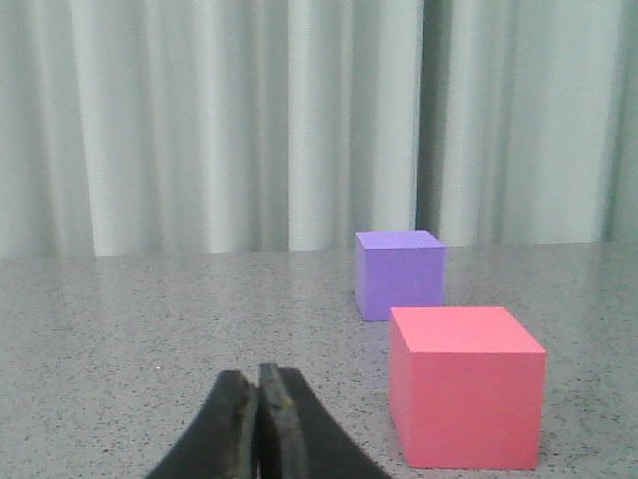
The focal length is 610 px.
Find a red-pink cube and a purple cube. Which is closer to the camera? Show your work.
Red-pink cube: at (466, 367), depth ≈ 27.7 cm
Purple cube: at (399, 264), depth ≈ 47.2 cm
Compare the depths: 27.7 < 47.2
Closer to the camera: red-pink cube
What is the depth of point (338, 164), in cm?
70.7
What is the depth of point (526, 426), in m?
0.283
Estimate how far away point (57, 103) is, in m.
0.697
